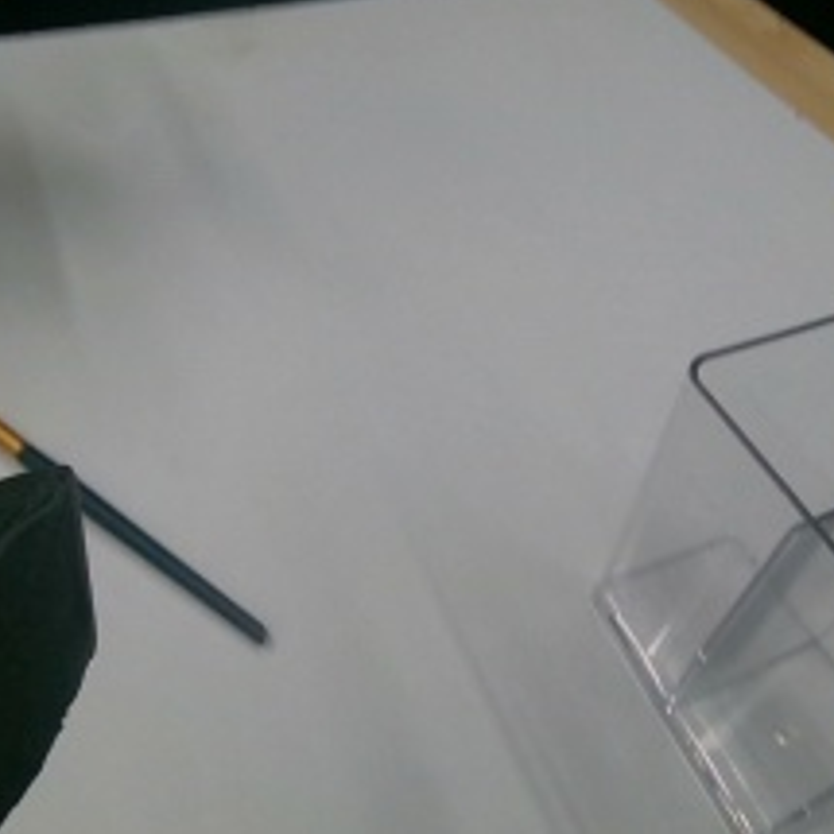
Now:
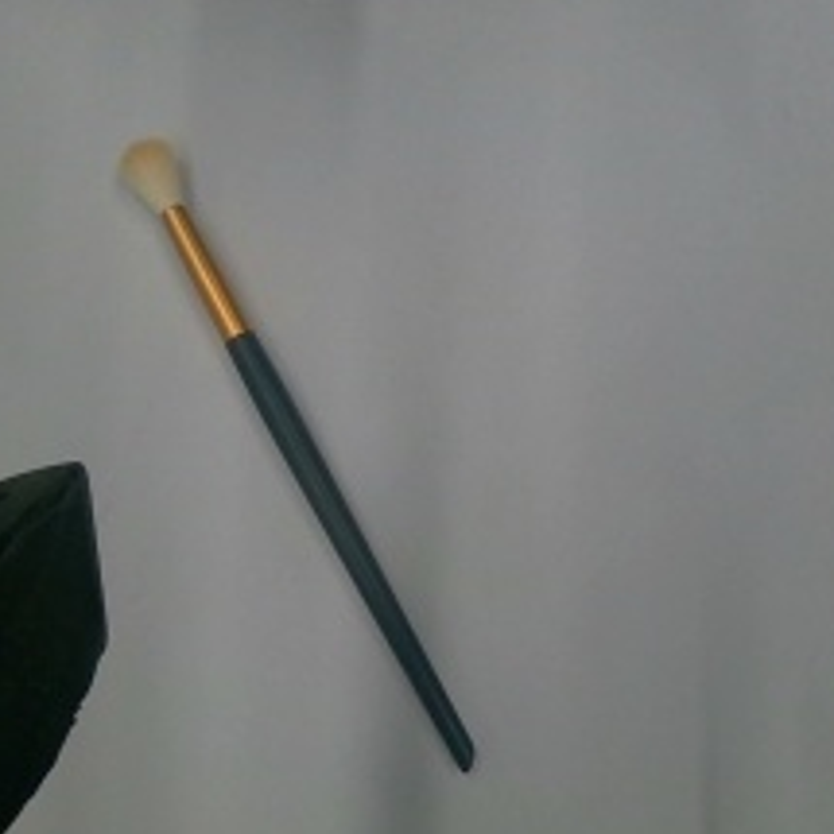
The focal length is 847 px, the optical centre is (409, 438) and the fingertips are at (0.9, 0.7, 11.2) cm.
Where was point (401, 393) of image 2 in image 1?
[152, 455]
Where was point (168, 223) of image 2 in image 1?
out of view
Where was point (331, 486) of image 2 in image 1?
[121, 519]
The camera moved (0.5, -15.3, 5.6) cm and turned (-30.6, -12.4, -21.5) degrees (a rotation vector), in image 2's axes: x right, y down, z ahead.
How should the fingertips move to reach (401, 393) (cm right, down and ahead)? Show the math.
In image 1: (152, 455)
Lens distortion: small
Without the rotation = (152, 455) rotated by (30.6, 12.4, 21.5) degrees = (423, -99)
Parallax in y = -99 - 393 = -492 px
Pixels from centre = -99 - 438 = -537 px
Depth = (focal length * move down - pixels from centre * move ahead) / parallax = (847 * (-15.3) - (-537) * 5.6) / (-492) = (-12959.1 - (-3007.2)) / (-492) = -9951.9 / (-492) = 20.2 cm
Right of the camera = (x - centre x) * depth / focal length = (401 - 409) * 20.2 / 847 = -0.2 cm
Down from the camera = (y - centre y) * depth / focal length = (393 - 438) * 20.2 / 847 = -1.1 cm
Offset = (right, down, depth) - fingertips = (-0.2, -1.1, 20.2) - (0.9, 0.7, 11.2) = (-1.1, -1.8, 9.0) cm
Would closing now pinch that exact spot? no
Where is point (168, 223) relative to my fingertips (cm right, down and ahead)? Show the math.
In image 1: out of view, so can't triangulate
Depth by eye ≈ 19.6 cm
Right of the camera = (x - centre x) * depth / focal length = (168 - 409) * 19.6 / 847 = -5.6 cm
Down from the camera = (y - centre y) * depth / focal length = (223 - 438) * 19.6 / 847 = -5.0 cm
Offset = (right, down, depth) - fingertips = (-5.6, -5.0, 19.6) - (0.9, 0.7, 11.2) = (-6.5, -5.7, 8.4) cm
Would closing now pinch that exact spot? no
